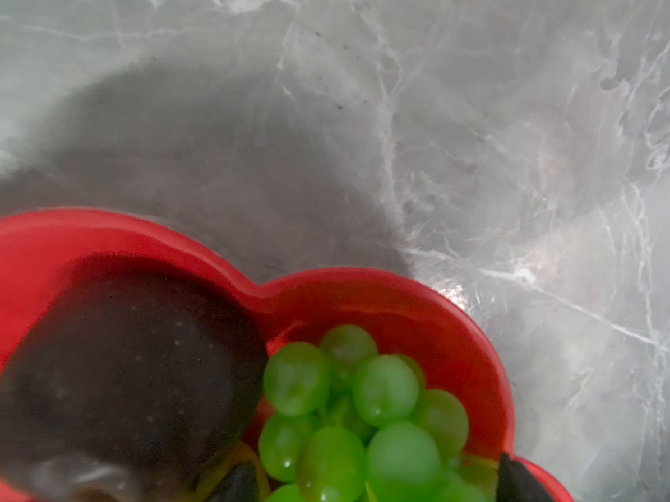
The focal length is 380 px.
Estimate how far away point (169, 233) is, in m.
0.087
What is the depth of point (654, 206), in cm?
15.6
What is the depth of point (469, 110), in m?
0.137
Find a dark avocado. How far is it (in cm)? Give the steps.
Location: (122, 390)
Endpoints: (27, 334), (218, 458)
Size in the image = sqrt((218 - 27)**2 + (458 - 334)**2) = 228 px
Actual size ~ 5.0 cm
Depth = focal length * actual size / size in the image = 380 * 5.0 / 228 = 8.3 cm
